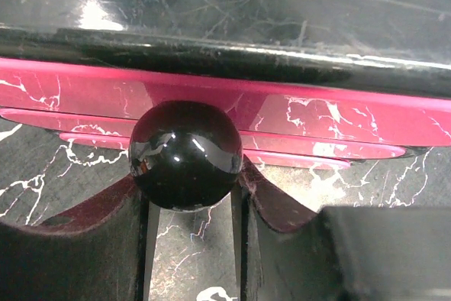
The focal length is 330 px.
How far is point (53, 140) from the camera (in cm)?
24.4
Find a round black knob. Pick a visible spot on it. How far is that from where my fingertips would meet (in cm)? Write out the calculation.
Where the fingertips would meet: pixel (196, 160), depth ≈ 14.9 cm
Round black knob: pixel (185, 140), depth ≈ 8.1 cm
Ahead = object depth - fingertip depth = 8.1 - 14.9 = -6.8 cm
Right of the fingertips ≈ 0.1 cm
Down from the fingertips ≈ -1.3 cm
Distance = sqrt(ahead^2 + right^2 + down^2) = sqrt((-6.8)^2 + 0.1^2 + (-1.3)^2) = 6.9 cm
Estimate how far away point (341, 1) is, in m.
0.06
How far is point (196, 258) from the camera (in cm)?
22.8
